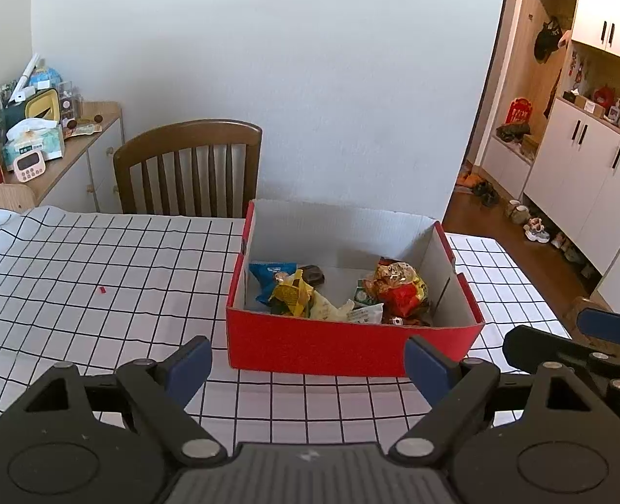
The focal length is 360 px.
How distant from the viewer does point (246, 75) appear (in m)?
1.069

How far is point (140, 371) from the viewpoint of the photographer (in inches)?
3.39

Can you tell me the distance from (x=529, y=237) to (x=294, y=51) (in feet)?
6.753

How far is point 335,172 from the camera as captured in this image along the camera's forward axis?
1334mm

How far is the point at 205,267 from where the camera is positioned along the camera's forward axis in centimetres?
54.5

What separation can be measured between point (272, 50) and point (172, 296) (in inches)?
34.87

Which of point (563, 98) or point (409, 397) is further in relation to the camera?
point (563, 98)

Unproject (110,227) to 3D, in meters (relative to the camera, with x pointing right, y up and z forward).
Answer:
(-0.362, 0.045, 0.590)

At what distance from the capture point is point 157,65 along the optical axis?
0.994 meters

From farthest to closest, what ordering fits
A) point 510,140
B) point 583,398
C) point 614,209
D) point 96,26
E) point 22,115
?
point 510,140 → point 614,209 → point 96,26 → point 22,115 → point 583,398

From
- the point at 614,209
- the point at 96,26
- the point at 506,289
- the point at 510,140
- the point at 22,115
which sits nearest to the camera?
the point at 506,289

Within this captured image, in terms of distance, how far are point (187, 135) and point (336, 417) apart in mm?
870

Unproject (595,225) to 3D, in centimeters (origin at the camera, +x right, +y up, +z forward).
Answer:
(177.6, 16.7, 174.3)

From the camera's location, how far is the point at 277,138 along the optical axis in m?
1.222

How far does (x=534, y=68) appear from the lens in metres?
2.390

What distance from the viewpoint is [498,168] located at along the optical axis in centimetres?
270.0

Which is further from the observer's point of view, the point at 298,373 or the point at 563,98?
the point at 563,98

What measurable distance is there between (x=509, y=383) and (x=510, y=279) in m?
0.620

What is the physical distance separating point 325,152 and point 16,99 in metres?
1.051

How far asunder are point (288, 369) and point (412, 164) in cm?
113.1

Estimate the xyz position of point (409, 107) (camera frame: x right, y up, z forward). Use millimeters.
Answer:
(355, 516, 1193)

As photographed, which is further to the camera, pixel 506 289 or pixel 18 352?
pixel 506 289

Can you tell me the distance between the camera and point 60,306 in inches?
17.02
